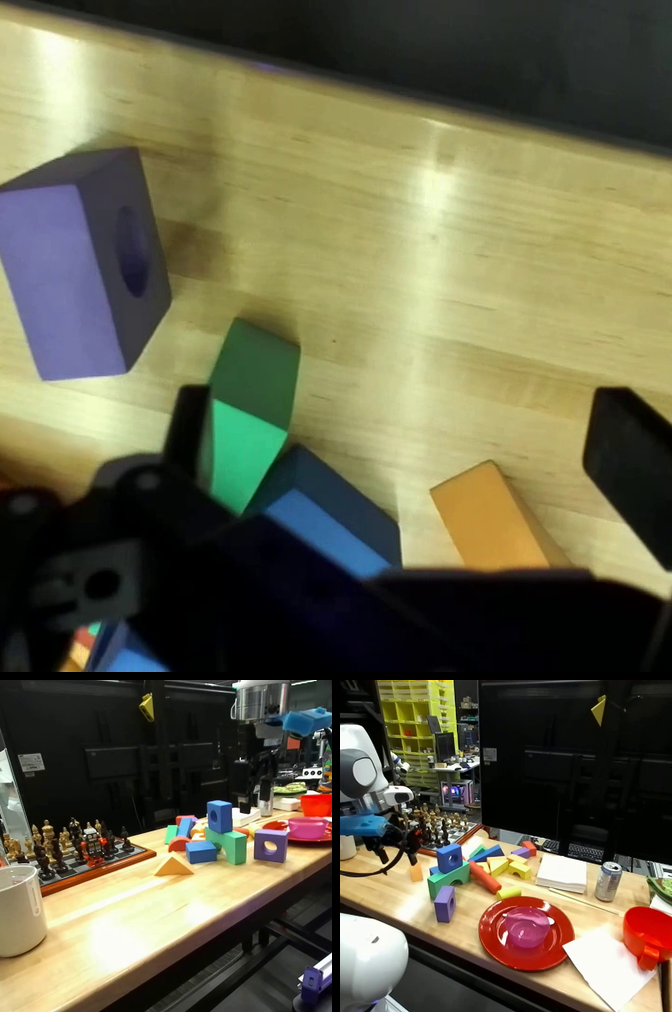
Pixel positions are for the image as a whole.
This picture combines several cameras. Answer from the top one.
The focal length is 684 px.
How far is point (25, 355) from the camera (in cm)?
35.3
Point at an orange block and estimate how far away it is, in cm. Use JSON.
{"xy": [487, 522], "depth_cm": 34.2}
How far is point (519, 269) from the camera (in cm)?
30.5
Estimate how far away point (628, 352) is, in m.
0.32
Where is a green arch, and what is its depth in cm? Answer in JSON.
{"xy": [246, 453], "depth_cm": 27.3}
